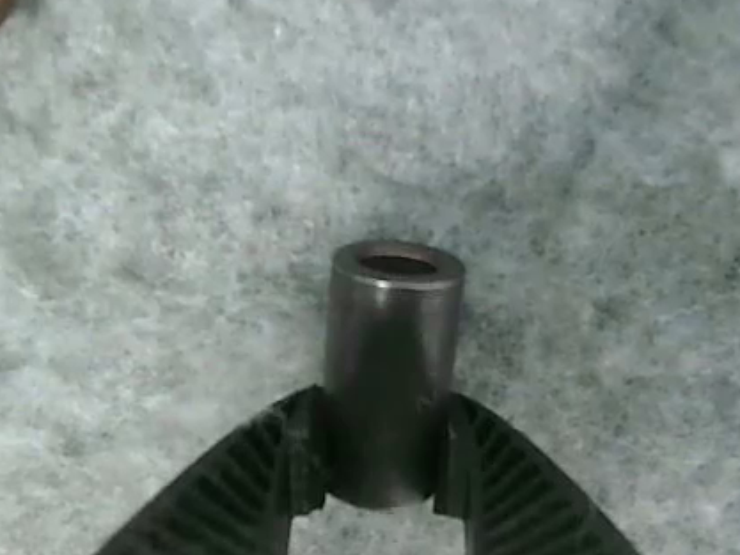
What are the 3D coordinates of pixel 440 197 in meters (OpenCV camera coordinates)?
(0.011, -0.012, 0.121)

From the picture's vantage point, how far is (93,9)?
0.118 metres

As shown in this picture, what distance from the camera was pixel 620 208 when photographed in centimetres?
12.0

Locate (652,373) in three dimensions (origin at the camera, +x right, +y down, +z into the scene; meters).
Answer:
(0.045, 0.015, 0.124)

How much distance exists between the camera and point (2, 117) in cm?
12.2

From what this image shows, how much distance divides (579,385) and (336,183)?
5.0cm

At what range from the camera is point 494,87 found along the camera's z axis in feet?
0.385

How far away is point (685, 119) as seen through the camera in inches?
4.58

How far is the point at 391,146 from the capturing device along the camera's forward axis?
120 millimetres

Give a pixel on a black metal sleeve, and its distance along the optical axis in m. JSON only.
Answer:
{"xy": [389, 339], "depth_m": 0.107}

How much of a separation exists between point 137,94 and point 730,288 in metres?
0.094

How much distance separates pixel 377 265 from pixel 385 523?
4.7cm

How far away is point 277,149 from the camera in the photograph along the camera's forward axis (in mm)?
121

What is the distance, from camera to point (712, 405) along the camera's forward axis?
0.125m
